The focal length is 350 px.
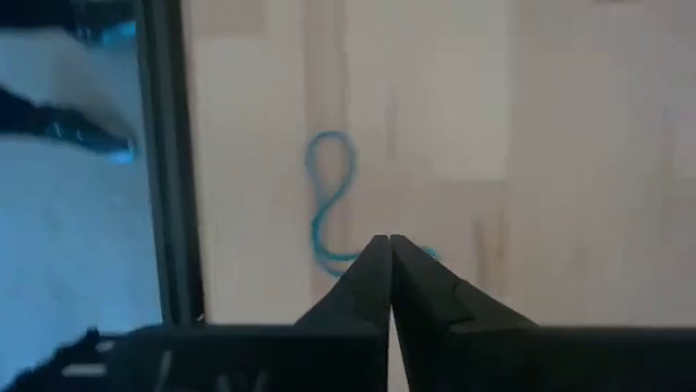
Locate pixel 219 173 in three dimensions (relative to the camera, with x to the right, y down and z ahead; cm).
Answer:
(-7.6, -1.3, 21.2)

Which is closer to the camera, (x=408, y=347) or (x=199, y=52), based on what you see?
(x=408, y=347)

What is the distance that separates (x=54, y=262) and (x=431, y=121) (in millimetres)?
761

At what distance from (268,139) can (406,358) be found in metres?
0.16

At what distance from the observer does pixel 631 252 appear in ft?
0.69

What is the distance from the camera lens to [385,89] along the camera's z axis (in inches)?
8.00

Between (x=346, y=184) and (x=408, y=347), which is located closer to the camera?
(x=408, y=347)

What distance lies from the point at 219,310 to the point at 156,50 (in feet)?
0.52

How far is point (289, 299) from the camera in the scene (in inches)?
8.66

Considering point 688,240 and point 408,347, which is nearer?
point 408,347

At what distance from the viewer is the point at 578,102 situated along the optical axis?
0.20m

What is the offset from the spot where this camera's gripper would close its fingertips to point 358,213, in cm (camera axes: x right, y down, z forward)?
(-0.3, -0.7, 10.3)

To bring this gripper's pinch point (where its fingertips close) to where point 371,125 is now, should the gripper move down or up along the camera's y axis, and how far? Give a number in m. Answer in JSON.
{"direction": "up", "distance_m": 0.059}

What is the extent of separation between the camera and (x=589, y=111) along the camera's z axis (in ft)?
0.66

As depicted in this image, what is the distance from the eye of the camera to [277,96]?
205mm

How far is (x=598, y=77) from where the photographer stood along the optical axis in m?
0.20

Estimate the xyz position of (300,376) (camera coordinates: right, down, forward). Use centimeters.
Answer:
(-0.4, 1.8, 3.5)

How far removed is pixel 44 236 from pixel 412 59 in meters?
0.76

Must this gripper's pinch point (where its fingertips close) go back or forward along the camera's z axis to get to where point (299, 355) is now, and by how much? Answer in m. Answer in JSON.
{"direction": "back", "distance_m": 0.075}

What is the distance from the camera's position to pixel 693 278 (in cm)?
21.2

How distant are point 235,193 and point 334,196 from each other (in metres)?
0.06

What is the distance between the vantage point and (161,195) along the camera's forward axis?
0.691 feet

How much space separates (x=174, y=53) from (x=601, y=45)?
243 millimetres

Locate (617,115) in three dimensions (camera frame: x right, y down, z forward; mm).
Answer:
(156, -46, 202)

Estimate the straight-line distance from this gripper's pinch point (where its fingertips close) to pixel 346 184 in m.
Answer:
0.10
